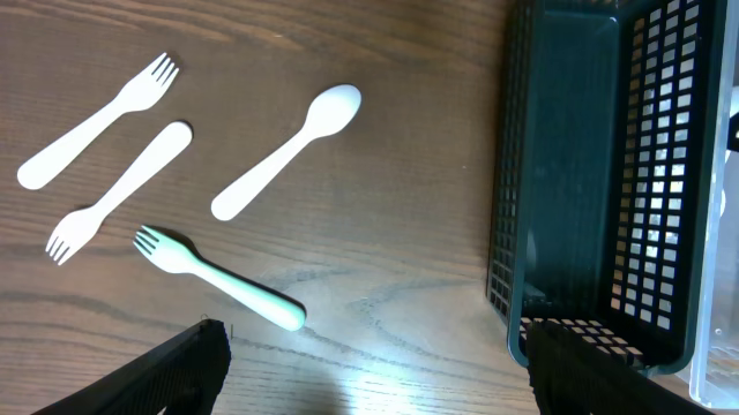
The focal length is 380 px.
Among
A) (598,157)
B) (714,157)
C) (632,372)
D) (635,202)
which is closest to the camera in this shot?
(632,372)

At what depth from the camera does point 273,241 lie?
321mm

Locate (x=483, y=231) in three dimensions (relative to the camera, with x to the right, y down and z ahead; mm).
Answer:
(97, 20, 329)

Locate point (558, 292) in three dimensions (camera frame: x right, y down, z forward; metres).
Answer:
(0.165, 0.075, 0.332)

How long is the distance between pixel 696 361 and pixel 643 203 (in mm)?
117

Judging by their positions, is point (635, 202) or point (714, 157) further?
point (635, 202)

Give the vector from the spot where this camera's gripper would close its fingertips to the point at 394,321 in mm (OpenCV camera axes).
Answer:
(20, 66, 233)

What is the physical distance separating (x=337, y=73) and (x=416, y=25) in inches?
3.10

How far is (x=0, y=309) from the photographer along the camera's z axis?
1.025ft

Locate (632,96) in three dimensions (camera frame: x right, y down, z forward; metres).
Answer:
(0.217, -0.093, 0.310)

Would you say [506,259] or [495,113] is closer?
[506,259]

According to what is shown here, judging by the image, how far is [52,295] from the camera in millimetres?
314

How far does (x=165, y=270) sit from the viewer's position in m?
0.32

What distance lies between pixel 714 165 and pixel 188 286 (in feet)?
1.31

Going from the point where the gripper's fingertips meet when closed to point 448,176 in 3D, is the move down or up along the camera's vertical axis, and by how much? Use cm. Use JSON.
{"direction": "up", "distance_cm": 6.1}

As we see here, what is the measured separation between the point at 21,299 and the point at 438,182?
1.203 feet

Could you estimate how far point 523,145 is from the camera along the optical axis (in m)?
0.26

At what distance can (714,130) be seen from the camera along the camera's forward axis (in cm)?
24.1

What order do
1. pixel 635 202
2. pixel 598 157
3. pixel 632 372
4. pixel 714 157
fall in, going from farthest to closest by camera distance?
pixel 598 157 > pixel 635 202 > pixel 714 157 > pixel 632 372

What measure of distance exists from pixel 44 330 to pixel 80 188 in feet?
0.41

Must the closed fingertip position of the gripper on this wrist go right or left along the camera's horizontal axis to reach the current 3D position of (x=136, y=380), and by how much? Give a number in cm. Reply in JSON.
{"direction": "left", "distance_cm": 4.1}

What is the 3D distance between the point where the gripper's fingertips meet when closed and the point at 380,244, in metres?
0.23

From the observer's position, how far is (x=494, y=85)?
32.5cm

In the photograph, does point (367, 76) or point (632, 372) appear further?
point (367, 76)

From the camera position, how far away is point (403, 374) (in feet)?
1.08

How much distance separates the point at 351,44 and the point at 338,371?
0.931 ft

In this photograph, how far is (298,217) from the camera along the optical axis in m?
0.32
